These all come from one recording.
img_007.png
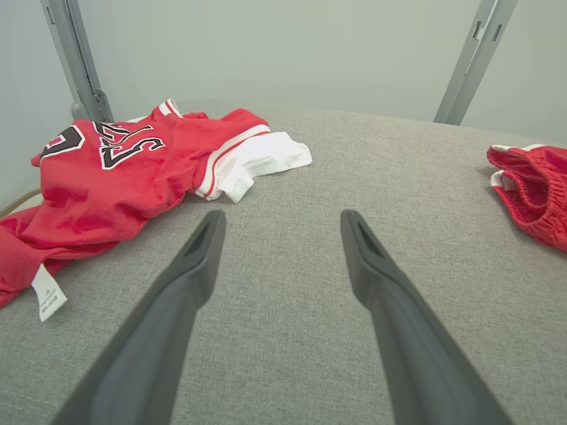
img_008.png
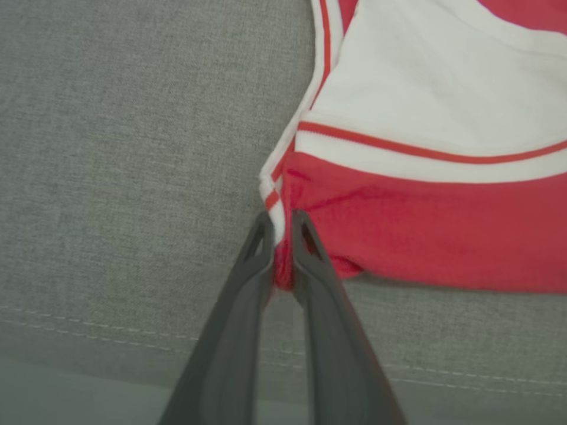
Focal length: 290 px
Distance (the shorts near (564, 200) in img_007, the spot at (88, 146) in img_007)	43.5 cm
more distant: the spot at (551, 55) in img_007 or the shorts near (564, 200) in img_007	The spot at (551, 55) in img_007
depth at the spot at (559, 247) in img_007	25.6 cm
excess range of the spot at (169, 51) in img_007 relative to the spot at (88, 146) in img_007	47.9 cm
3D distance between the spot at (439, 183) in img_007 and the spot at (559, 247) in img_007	11.9 cm
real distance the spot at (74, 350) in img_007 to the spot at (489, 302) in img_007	30.4 cm
